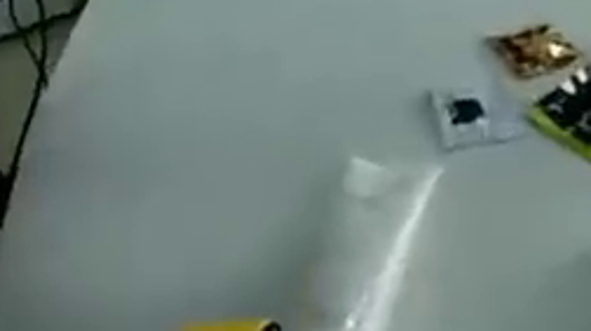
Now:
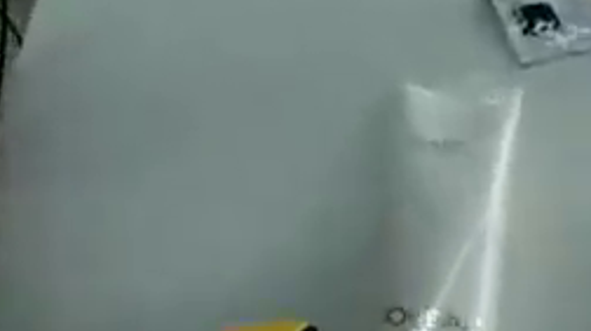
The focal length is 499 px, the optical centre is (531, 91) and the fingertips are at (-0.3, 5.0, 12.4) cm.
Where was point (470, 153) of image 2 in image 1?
[388, 211]
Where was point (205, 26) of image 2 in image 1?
[200, 96]
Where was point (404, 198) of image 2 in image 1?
[332, 242]
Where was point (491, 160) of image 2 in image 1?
[403, 216]
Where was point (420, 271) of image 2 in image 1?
[335, 295]
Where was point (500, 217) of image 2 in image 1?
[403, 258]
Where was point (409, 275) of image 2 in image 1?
[326, 299]
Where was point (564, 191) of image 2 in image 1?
[462, 248]
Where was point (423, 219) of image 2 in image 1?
[343, 257]
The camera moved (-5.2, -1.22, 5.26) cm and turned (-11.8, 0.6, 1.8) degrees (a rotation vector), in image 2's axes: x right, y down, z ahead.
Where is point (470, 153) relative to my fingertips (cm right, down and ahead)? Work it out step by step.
Match in image 1: (388, 211)
Lens distortion: too large to triangulate
Depth ≈ 21.5 cm
Right of the camera = (x - centre x) · depth / focal length = (470 - 531) · 21.5 / 499 = -2.6 cm
Down from the camera = (y - centre y) · depth / focal length = (153 - 91) · 21.5 / 499 = 2.7 cm
Offset = (right, down, depth) - fingertips = (-2.6, 2.7, 21.5) - (-0.3, 5.0, 12.4) = (-2.3, -2.3, 9.1) cm
Would the fingertips close on that exact spot? no
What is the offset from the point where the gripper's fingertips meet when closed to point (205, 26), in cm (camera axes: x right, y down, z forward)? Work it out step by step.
Match in image 1: (200, 96)
Lens distortion: too large to triangulate
Depth ≈ 26.3 cm
Right of the camera ≈ -20.6 cm
Down from the camera ≈ -4.1 cm
Offset = (right, down, depth) - fingertips = (-20.6, -4.1, 26.3) - (-0.3, 5.0, 12.4) = (-20.3, -9.1, 13.9) cm
Would the fingertips close on that exact spot? no
